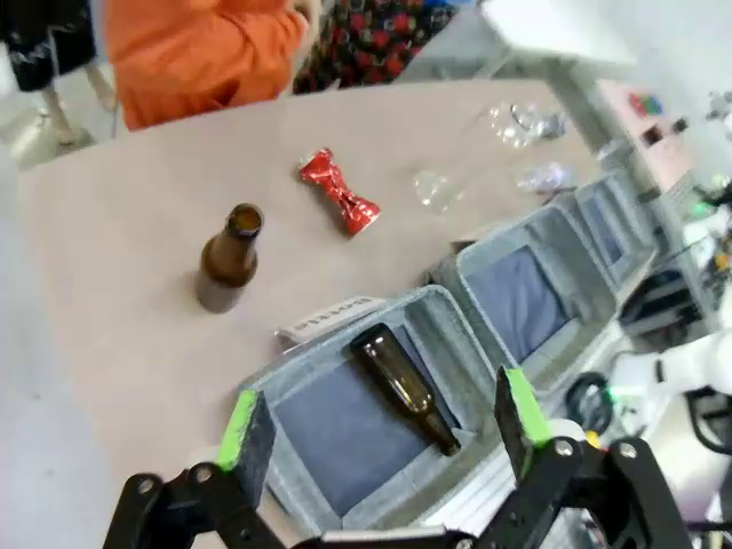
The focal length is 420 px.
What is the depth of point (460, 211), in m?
0.669
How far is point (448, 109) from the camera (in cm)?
75.0
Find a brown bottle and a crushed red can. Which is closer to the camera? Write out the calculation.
Brown bottle: at (378, 348), depth ≈ 47.0 cm
Crushed red can: at (318, 170), depth ≈ 52.6 cm
Depths: 47.0 < 52.6
Closer to the camera: brown bottle
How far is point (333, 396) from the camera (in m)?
0.480
